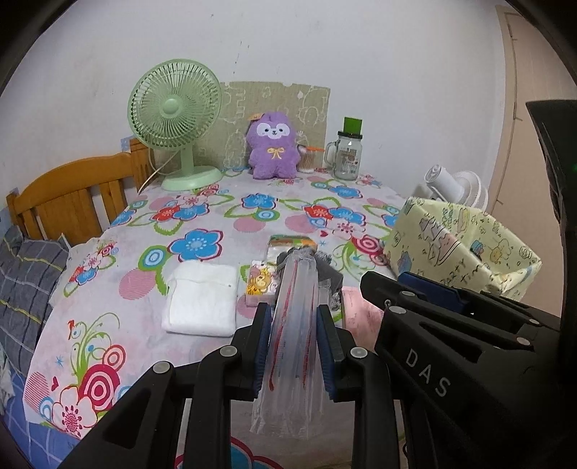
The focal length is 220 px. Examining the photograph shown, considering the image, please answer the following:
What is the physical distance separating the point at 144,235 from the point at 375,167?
2.537 feet

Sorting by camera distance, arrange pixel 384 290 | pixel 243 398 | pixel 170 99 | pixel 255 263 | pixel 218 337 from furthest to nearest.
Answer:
pixel 170 99
pixel 255 263
pixel 218 337
pixel 384 290
pixel 243 398

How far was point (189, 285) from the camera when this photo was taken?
20.2 centimetres

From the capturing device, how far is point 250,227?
13.89 inches

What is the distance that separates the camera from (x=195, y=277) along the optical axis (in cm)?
21.3

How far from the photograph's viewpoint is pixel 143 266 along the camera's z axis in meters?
0.26

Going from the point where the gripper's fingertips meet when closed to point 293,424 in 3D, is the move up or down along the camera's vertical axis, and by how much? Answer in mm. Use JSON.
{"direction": "down", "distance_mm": 40}

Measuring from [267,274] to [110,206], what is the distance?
733 mm

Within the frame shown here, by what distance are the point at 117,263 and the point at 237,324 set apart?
21.8cm

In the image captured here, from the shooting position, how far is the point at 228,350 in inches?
2.95

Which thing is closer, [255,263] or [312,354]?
[312,354]

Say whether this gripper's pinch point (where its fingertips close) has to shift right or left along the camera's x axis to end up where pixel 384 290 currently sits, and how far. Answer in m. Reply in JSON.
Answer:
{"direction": "right", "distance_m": 0.054}

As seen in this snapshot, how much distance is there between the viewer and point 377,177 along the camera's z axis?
0.78m

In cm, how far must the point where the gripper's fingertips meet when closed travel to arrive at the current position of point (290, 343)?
3.5

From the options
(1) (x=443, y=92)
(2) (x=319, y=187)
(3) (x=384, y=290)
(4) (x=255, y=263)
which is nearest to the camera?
(3) (x=384, y=290)

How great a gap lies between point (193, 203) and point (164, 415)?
43.9cm

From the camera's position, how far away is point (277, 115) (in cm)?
56.8

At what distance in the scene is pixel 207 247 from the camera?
300mm

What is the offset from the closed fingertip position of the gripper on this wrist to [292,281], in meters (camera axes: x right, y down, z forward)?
(0.001, -0.018, -0.006)

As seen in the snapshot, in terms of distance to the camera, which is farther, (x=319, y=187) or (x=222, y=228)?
(x=319, y=187)

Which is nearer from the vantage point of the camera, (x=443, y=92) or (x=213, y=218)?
(x=213, y=218)

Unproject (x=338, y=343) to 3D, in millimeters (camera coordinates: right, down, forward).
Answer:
(18, 35, 79)

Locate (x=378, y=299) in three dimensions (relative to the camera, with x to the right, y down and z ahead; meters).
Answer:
(0.051, 0.027, 0.121)

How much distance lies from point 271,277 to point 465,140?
1142 millimetres

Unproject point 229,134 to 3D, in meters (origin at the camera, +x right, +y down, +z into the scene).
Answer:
(-0.190, -0.363, 0.596)

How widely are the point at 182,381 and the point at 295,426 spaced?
0.05 metres

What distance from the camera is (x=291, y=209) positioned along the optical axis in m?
0.42
